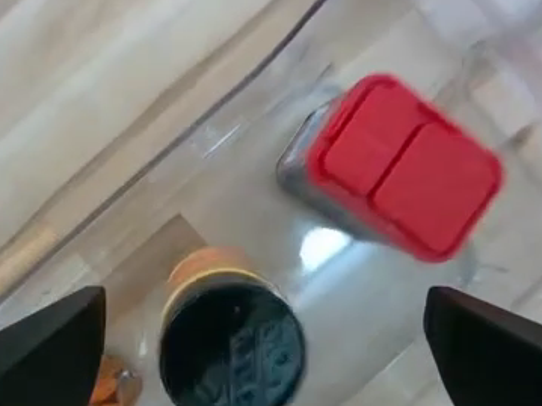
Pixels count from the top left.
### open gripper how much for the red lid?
~0.065 m

